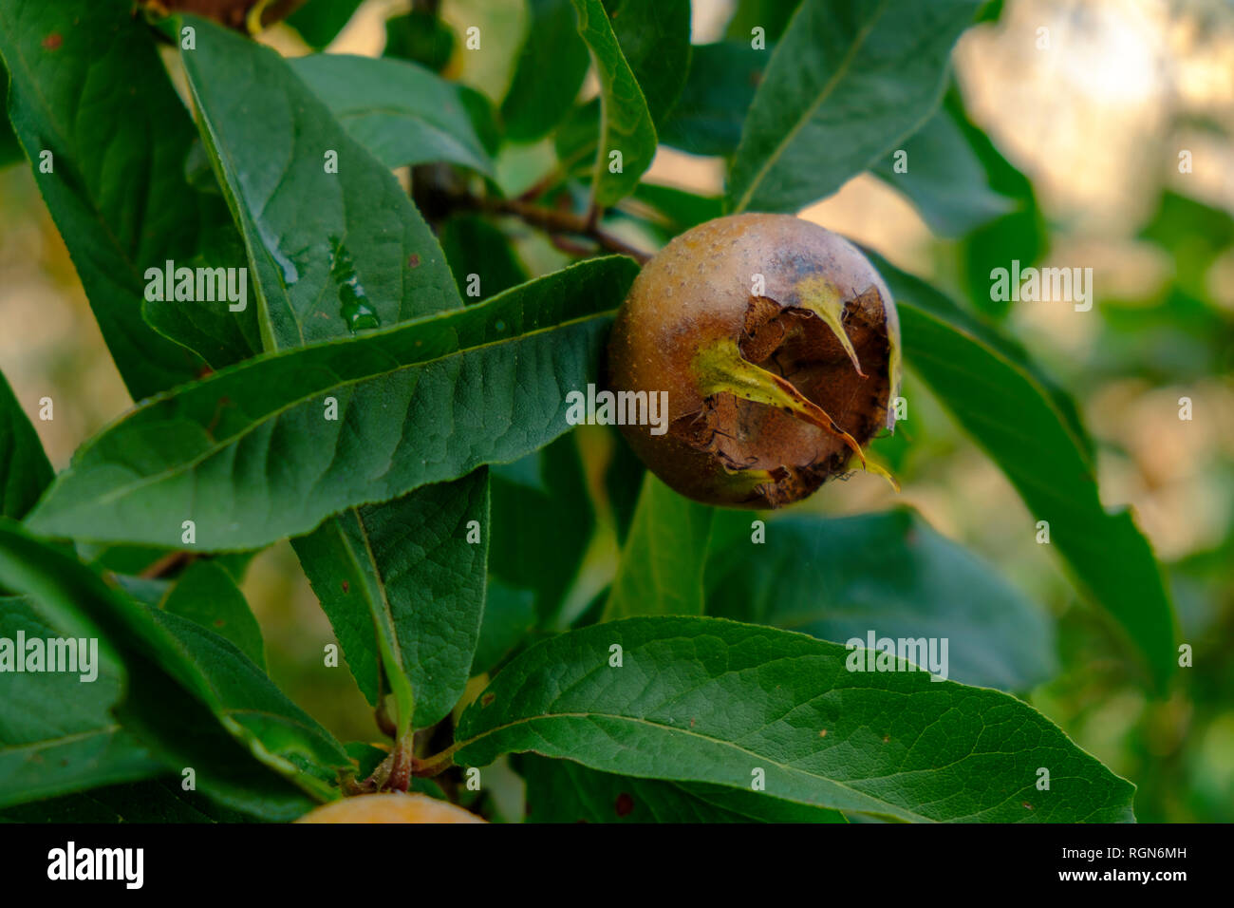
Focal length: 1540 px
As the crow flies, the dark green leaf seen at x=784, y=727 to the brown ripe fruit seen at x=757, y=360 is 49 millimetres.
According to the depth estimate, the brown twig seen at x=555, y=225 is 276 millimetres from the camera.
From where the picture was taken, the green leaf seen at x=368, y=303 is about 208 millimetres away.
